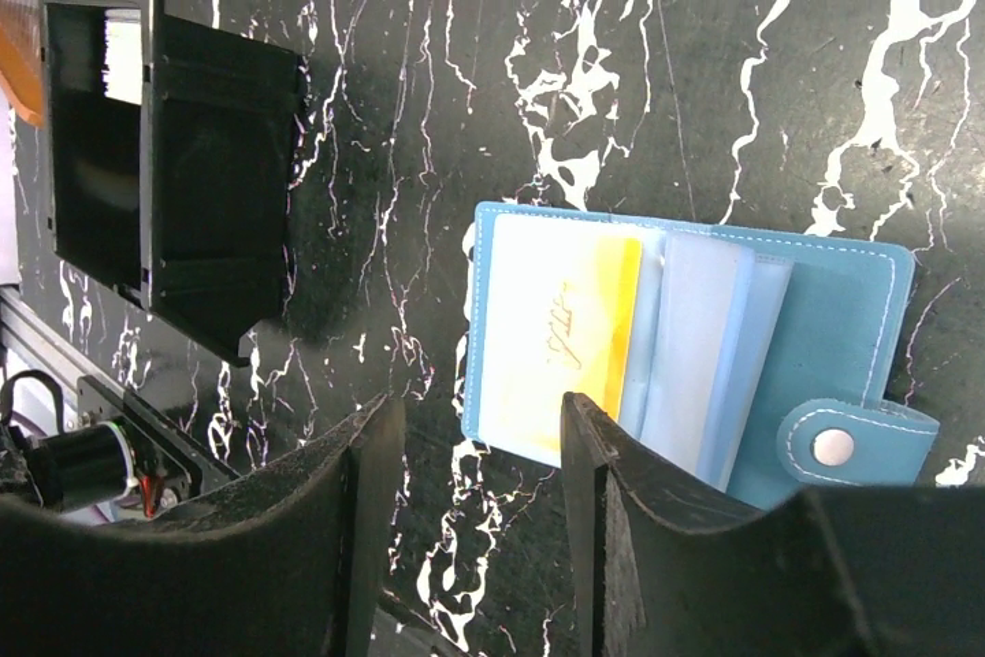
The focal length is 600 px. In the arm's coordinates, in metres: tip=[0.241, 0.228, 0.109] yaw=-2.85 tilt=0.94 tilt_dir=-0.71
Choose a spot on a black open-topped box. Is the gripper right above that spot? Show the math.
Black open-topped box: at (168, 164)
Where the gripper would land: (618, 359)
Error right in the picture ≈ -0.194 m
Error up in the picture ≈ 0.079 m
Picture right, in the arm's axes = (cos(yaw), sin(yaw)) = (cos(-2.85), sin(-2.85)) = (-0.958, -0.287)
Picture up, in the arm's axes = (-sin(yaw), cos(yaw)) = (0.287, -0.958)
Move = error right × picture right + error up × picture up = -0.194 × (-0.958, -0.287) + 0.079 × (0.287, -0.958) = (0.209, -0.020) m
Goal = tip + move = (0.241, 0.228) + (0.209, -0.020) = (0.450, 0.208) m
Distance to move = √(0.209² + (-0.020)²) = 0.210 m
Lined up (within 0.02 m)? 0.210 ≥ 0.02, so no
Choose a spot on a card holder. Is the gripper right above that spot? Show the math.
Card holder: at (813, 366)
Where the gripper would land: (618, 359)
Error right in the picture ≈ 0.062 m
Error up in the picture ≈ 0.001 m
Picture right, in the arm's axes = (cos(yaw), sin(yaw)) = (cos(-2.85), sin(-2.85)) = (-0.958, -0.287)
Picture up, in the arm's axes = (-sin(yaw), cos(yaw)) = (0.287, -0.958)
Move = error right × picture right + error up × picture up = 0.062 × (-0.958, -0.287) + 0.001 × (0.287, -0.958) = (-0.059, -0.019) m
Goal = tip + move = (0.241, 0.228) + (-0.059, -0.019) = (0.182, 0.209) m
Distance to move = √((-0.059)² + (-0.019)²) = 0.062 m
Lined up (within 0.02 m)? 0.062 ≥ 0.02, so no
